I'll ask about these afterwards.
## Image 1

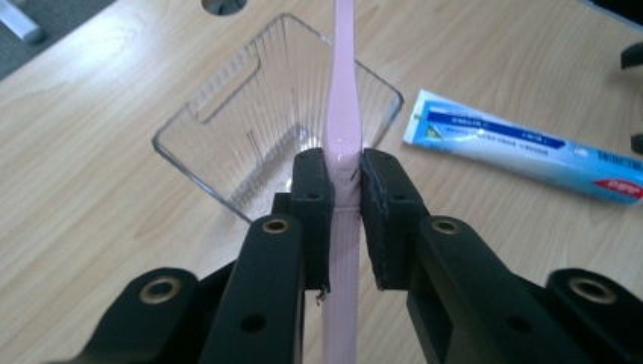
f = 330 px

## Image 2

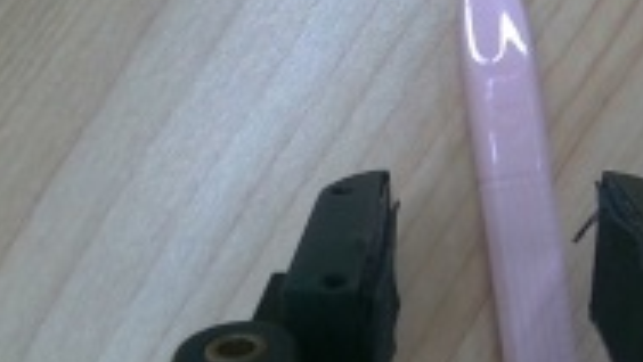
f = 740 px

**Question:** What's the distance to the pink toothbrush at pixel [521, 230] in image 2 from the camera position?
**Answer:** About 129 mm.

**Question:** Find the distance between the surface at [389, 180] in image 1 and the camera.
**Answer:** About 92 mm.

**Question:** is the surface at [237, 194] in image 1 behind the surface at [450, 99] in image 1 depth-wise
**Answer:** No.

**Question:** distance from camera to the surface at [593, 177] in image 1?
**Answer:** About 254 mm.

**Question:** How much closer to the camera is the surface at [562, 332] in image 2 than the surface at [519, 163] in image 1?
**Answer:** 138 mm.

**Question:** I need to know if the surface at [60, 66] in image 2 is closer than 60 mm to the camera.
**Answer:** No.

